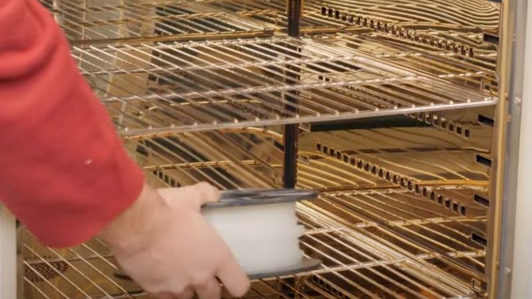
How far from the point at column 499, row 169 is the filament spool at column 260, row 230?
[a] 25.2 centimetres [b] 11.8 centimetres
[a]
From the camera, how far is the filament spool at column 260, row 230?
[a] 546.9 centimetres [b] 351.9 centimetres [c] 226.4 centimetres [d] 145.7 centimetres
[d]
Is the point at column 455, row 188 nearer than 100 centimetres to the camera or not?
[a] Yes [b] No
[b]
